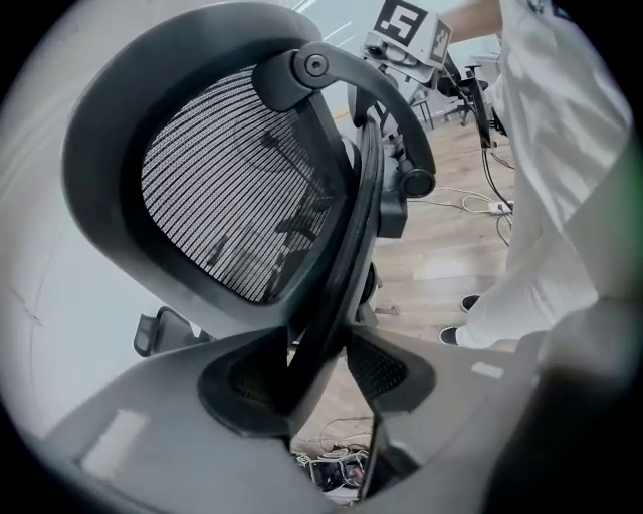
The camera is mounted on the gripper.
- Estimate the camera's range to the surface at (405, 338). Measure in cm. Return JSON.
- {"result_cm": 7.6}
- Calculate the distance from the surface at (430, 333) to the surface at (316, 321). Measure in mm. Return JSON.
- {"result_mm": 858}
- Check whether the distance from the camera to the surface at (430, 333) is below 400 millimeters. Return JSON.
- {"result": false}
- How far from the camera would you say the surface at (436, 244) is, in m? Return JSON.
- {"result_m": 0.836}
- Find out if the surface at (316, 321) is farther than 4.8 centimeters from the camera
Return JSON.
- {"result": true}
